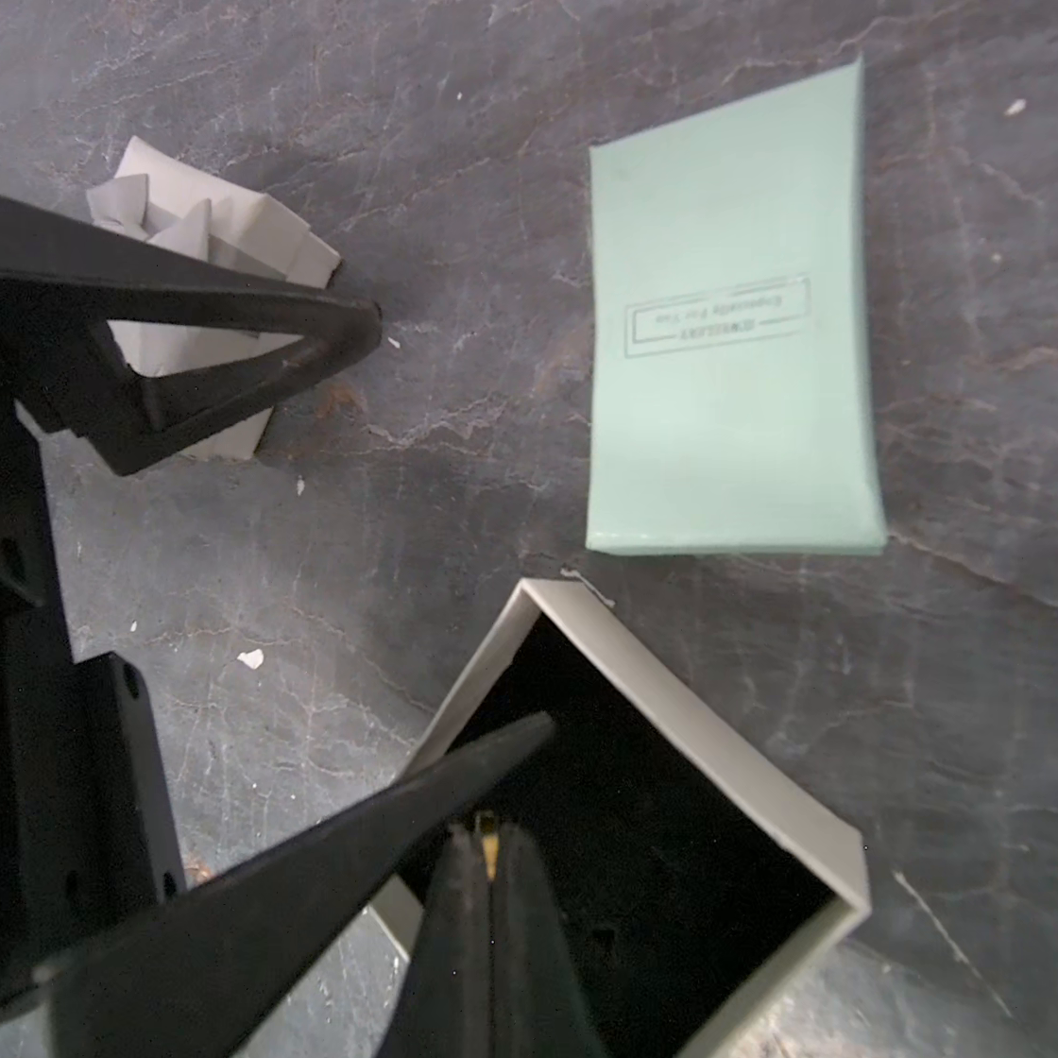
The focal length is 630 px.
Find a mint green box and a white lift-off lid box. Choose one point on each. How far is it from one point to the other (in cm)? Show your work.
Mint green box: at (732, 421), depth ≈ 11.3 cm
White lift-off lid box: at (840, 913), depth ≈ 9.4 cm
Offset across the image ≈ 7.1 cm
Depth offset = 11.3 − 9.4 = 1.9 cm
Total distance = √(offset across the image² + depth offset²) = √(7.1² + 1.9²) = 7.3 cm
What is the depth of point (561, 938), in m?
0.071
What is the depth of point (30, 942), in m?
0.088
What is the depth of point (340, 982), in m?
0.174
